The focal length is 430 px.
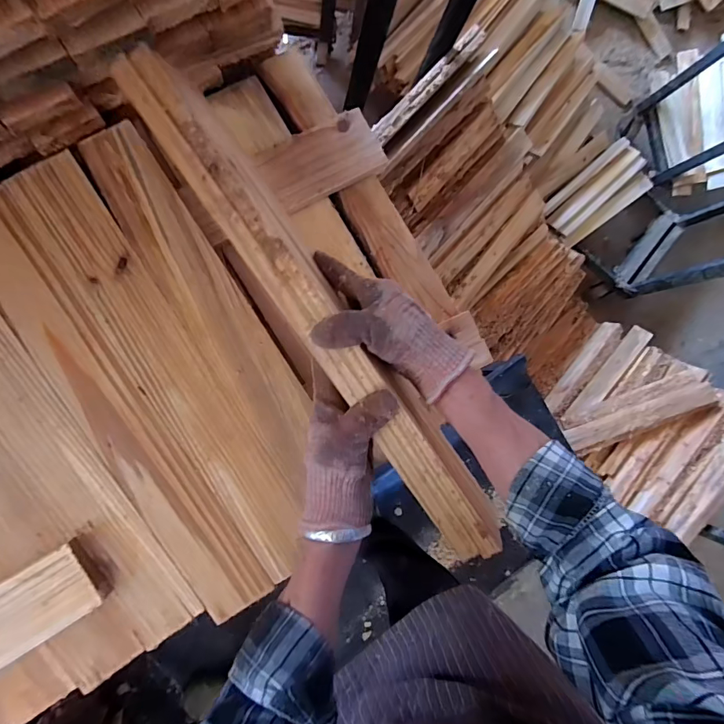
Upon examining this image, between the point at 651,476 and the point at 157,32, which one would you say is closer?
the point at 157,32

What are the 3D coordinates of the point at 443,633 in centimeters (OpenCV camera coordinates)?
(10.4, 34.5, 54.0)

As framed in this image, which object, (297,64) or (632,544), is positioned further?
(297,64)

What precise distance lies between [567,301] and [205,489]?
158.6 centimetres

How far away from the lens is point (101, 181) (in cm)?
45.4

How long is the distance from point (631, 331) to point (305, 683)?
1.772m

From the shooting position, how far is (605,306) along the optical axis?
6.530 feet

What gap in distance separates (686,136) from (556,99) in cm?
77.2

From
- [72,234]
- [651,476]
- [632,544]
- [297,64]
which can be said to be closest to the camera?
[632,544]

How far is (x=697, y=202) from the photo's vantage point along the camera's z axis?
202.1cm

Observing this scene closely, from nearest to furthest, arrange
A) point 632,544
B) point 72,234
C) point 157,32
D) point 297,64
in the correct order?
point 632,544, point 157,32, point 72,234, point 297,64

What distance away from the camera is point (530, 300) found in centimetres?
153.7

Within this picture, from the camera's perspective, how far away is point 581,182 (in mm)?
1773

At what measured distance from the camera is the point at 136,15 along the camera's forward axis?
1.243ft

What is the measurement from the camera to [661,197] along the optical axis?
1.932m

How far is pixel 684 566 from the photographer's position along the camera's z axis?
0.268 m

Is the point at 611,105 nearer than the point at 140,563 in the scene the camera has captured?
No

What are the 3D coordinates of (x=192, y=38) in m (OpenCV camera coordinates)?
(-0.169, -0.323, 0.425)

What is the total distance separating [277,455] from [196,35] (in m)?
0.443

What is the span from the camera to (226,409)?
475 millimetres

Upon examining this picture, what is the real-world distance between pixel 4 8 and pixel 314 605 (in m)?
0.518

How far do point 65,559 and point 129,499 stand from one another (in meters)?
0.077

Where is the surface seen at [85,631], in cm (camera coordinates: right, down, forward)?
(-29.1, 28.4, 44.8)
